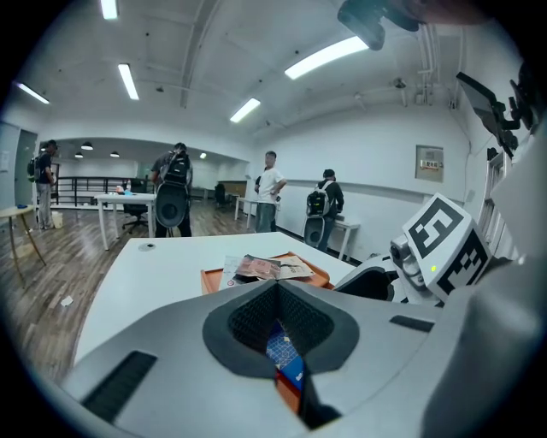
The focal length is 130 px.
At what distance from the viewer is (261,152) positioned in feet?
13.849

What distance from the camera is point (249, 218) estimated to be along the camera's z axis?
341.1 cm

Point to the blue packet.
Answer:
(281,352)

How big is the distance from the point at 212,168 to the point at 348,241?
561.0cm

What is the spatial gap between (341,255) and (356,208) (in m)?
0.961

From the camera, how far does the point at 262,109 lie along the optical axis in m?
2.867

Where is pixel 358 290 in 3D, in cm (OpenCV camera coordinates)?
(12.5, 11.1, 16.1)

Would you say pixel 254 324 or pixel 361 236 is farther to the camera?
pixel 361 236

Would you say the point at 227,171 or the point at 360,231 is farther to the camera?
the point at 227,171

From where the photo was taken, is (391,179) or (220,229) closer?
(391,179)

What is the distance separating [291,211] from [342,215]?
135.0 centimetres

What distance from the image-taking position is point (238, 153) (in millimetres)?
4242

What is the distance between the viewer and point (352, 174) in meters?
2.204

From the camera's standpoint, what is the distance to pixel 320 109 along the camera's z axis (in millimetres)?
2374

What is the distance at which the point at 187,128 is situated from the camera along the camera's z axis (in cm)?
300.6

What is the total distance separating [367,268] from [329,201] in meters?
1.812

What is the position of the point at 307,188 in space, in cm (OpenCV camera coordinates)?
(75.6, -69.0, 301.2)

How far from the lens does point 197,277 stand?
297 mm
